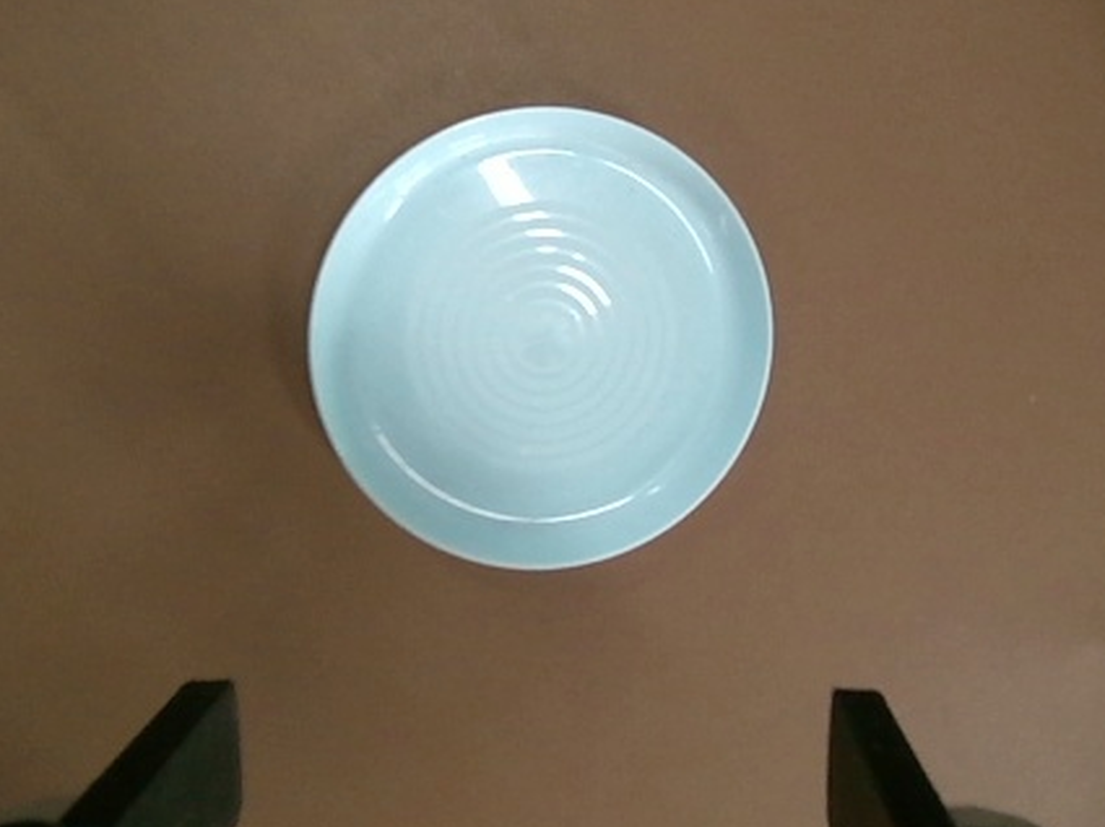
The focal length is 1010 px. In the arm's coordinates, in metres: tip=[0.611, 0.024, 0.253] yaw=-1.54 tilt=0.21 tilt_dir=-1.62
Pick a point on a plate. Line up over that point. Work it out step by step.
Plate: at (542, 305)
Where the gripper would land: (448, 417)
Gap right in the image ~ 0.039 m
Gap up in the image ~ 0.045 m
Image right, in the arm's axes = (cos(yaw), sin(yaw)) = (cos(-1.54), sin(-1.54)) = (0.031, -1.000)
Image up, in the arm's axes = (-sin(yaw), cos(yaw)) = (1.000, 0.031)
Move = gap right * image right + gap up * image up = 0.039 * (0.031, -1.000) + 0.045 * (1.000, 0.031) = (0.046, -0.038) m
Goal = tip + move = (0.611, 0.024) + (0.046, -0.038) = (0.657, -0.014) m
Length of the move = sqrt(0.046**2 + (-0.038)**2) = 0.060 m
Lined up already (within 0.02 m)? 0.060 >= 0.02, so no
